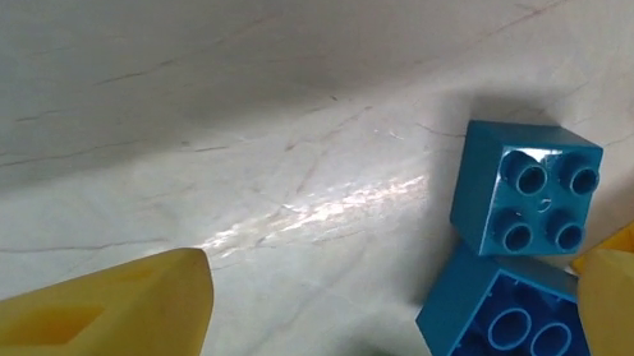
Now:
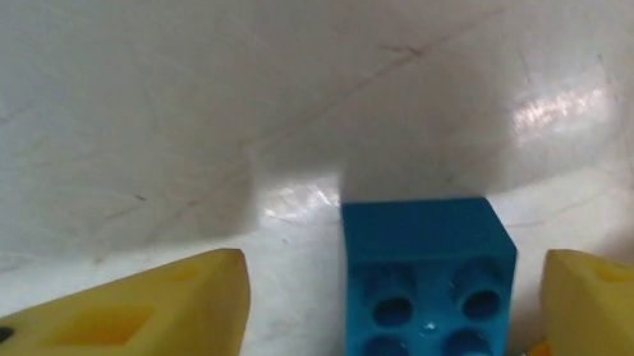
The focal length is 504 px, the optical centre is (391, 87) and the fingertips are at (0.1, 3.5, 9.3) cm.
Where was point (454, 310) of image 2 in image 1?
[564, 187]
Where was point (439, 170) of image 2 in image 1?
[535, 102]
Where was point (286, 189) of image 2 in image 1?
[435, 103]
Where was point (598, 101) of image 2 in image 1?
out of view
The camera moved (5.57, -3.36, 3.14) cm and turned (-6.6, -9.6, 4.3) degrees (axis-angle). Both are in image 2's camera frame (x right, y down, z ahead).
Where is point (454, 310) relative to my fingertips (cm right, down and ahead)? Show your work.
Same point in image 1: (564, 187)
Lens distortion: small
Corrected for the turn = (564, 187) rotated by (6.6, 9.6, -4.3) degrees = (667, 116)
Disparity in x = 667 − 454 = 213 px
Pixels from centre = 667 − 391 = 276 px
Depth = (focal length × move right − pixels from centre × move ahead) ÷ disparity = (504 × 5.57 − 276 × 3.14) ÷ 213 = (2807.28 − 866.64) ÷ 213 = 1940.64 ÷ 213 = 9.1 cm
Right of the camera = (x − centre x) × depth ÷ focal length = (454 − 391) × 9.1 ÷ 504 = 1.1 cm
Down from the camera = (y − centre y) × depth ÷ focal length = (310 − 87) × 9.1 ÷ 504 = 4.0 cm
Offset = (right, down, depth) − fingertips = (1.1, 4.0, 9.1) − (0.1, 3.5, 9.3) = (1.0, 0.5, -0.2) cm
Is that point where the fingertips would close? yes
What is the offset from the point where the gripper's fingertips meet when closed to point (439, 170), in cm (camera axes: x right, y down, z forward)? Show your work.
Same point in image 1: (535, 102)
Lens distortion: small
Corrected for the turn = (535, 102) rotated by (6.6, 9.6, -4.3) degrees = (631, 28)
Disparity in x = 631 − 439 = 192 px
Pixels from centre = 631 − 391 = 240 px
Depth = (focal length × move right − pixels from centre × move ahead) ÷ disparity = (504 × 5.57 − 240 × 3.14) ÷ 192 = (2807.28 − 753.6) ÷ 192 = 2053.68 ÷ 192 = 10.7 cm
Right of the camera = (x − centre x) × depth ÷ focal length = (439 − 391) × 10.7 ÷ 504 = 1.0 cm
Down from the camera = (y − centre y) × depth ÷ focal length = (170 − 87) × 10.7 ÷ 504 = 1.8 cm
Offset = (right, down, depth) − fingertips = (1.0, 1.8, 10.7) − (0.1, 3.5, 9.3) = (0.9, -1.7, 1.4) cm
Is that point where the fingertips would close? no
